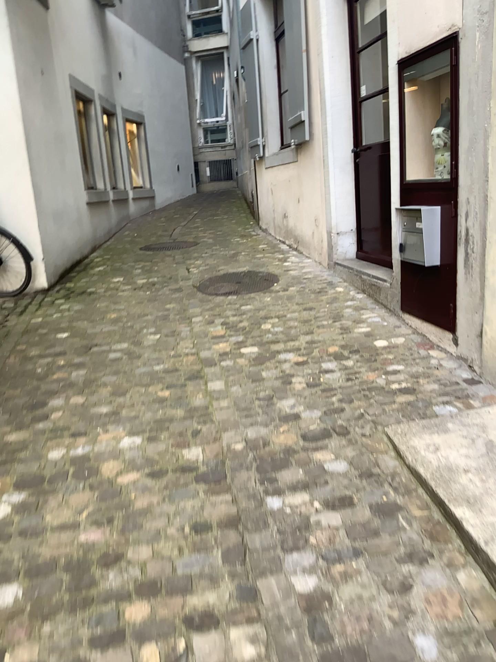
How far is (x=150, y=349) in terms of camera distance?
11.5 feet

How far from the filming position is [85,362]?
340 cm

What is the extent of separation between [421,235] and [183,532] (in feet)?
6.84

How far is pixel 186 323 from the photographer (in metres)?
3.89

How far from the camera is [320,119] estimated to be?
15.5 ft

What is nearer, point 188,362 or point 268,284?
point 188,362

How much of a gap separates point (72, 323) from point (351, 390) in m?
2.32

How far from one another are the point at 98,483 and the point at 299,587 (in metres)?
0.95

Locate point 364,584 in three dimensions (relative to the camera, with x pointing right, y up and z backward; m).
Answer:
(0.35, -0.78, -1.64)

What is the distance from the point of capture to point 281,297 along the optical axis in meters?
4.25

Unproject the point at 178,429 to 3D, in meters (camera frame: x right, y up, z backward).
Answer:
(-0.32, -0.49, -2.55)

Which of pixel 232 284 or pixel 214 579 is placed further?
pixel 232 284

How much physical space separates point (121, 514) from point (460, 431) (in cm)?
138

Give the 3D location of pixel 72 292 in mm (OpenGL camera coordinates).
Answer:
(-1573, 284, -4965)

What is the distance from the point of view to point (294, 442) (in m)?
2.37

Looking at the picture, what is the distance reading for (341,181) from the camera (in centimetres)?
459

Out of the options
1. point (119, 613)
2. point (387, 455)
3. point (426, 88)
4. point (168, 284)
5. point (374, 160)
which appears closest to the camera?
point (119, 613)

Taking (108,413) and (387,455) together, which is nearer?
(387,455)

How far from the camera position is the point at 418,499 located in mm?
1944

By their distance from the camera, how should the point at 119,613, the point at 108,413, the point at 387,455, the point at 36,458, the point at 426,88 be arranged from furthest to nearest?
1. the point at 426,88
2. the point at 108,413
3. the point at 36,458
4. the point at 387,455
5. the point at 119,613

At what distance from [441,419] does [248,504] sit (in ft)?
3.10

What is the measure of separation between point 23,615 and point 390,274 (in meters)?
2.95

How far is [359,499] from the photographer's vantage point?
199 centimetres
